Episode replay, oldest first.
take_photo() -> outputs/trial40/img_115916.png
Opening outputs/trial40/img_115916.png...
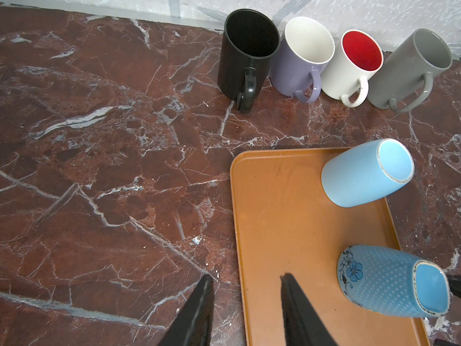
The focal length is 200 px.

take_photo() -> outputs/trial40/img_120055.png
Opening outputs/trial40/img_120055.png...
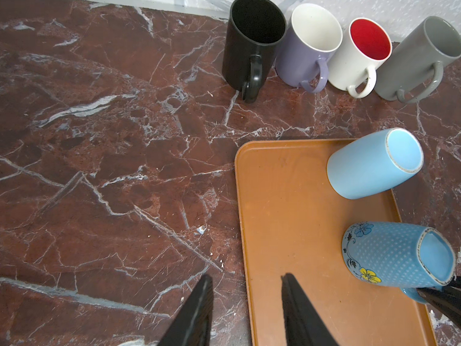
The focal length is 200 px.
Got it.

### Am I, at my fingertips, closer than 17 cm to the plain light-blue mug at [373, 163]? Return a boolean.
false

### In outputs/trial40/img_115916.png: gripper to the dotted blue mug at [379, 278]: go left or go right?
Right, that's it.

